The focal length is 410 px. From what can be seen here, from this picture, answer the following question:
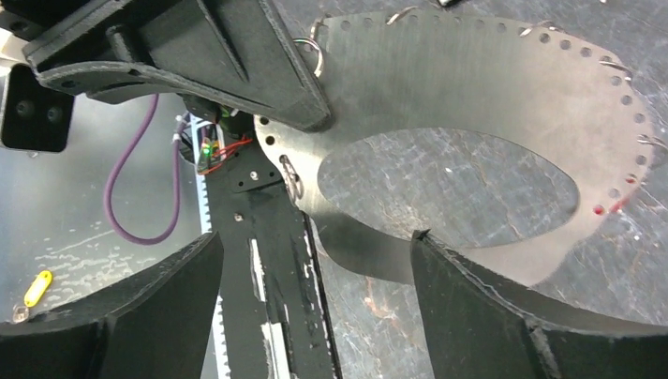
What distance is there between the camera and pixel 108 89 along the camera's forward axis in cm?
18.8

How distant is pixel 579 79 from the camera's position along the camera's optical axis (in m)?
0.175

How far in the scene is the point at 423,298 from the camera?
0.437ft

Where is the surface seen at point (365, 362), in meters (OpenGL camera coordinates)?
(0.031, -0.171, -0.398)

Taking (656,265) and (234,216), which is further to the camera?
(234,216)

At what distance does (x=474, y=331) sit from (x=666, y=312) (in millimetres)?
375

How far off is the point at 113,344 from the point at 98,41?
142 millimetres

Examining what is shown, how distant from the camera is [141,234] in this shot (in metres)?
0.500

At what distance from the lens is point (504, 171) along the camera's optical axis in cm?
42.3

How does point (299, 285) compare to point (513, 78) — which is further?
point (299, 285)

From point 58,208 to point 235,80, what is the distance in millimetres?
516

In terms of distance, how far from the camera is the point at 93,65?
0.522ft

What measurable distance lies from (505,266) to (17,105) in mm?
238

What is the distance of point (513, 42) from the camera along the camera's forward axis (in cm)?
17.3

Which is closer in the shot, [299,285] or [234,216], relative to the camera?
[299,285]

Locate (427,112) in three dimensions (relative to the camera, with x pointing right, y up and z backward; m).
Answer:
(0.039, 0.033, -0.173)

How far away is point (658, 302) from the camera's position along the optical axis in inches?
14.11
